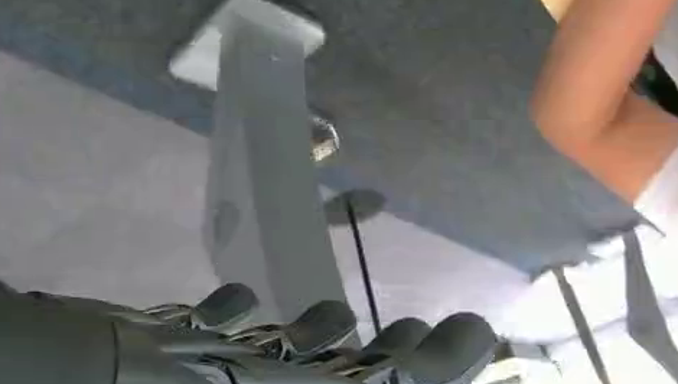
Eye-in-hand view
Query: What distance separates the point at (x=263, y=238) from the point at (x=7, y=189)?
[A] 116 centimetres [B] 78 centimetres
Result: A
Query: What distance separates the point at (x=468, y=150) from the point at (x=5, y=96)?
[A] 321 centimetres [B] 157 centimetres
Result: B
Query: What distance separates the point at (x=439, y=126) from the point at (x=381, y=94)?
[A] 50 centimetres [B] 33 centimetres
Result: B
